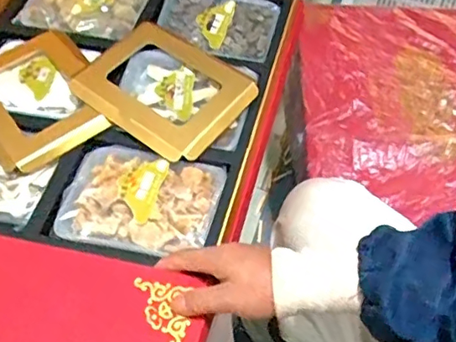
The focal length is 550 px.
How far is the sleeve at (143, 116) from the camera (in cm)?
68.9
